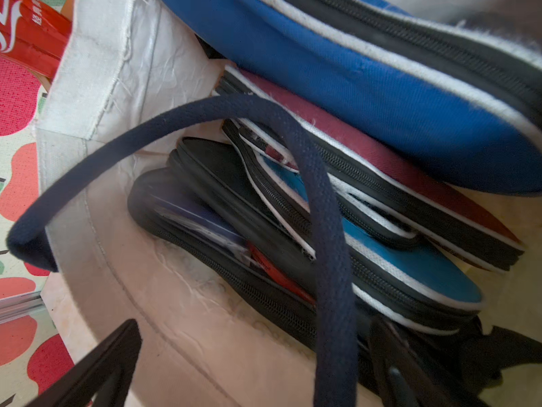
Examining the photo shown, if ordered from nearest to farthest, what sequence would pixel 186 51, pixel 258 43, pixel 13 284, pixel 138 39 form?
pixel 258 43, pixel 138 39, pixel 186 51, pixel 13 284

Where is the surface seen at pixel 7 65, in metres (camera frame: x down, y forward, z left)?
(-0.190, 0.299, 0.390)

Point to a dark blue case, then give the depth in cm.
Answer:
(370, 105), 11.3 cm

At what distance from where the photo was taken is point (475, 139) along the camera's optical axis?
10.0cm

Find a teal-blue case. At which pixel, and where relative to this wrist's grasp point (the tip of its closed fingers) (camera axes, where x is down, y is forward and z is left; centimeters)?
(416, 274), offset (-1.4, 3.3, -8.5)

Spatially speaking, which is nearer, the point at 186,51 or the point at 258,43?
the point at 258,43

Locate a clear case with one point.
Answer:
(198,220)

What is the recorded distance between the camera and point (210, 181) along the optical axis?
171mm

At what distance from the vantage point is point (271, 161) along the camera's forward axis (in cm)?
14.5

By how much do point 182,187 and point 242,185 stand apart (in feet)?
0.181

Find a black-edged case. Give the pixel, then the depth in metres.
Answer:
(222,169), 0.174 metres

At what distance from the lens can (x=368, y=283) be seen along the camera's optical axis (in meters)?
0.125

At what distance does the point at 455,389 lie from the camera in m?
0.066

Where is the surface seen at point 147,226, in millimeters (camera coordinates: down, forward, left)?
(17, 172, 98)

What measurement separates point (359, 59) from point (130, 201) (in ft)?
0.592

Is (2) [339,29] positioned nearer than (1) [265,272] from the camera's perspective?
Yes

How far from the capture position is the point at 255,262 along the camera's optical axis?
0.524ft

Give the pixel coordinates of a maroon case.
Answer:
(423, 175)

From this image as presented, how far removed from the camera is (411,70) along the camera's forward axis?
0.281 ft

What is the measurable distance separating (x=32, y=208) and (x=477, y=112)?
224 millimetres

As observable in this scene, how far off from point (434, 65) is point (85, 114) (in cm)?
19.1

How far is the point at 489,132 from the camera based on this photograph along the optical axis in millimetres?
93
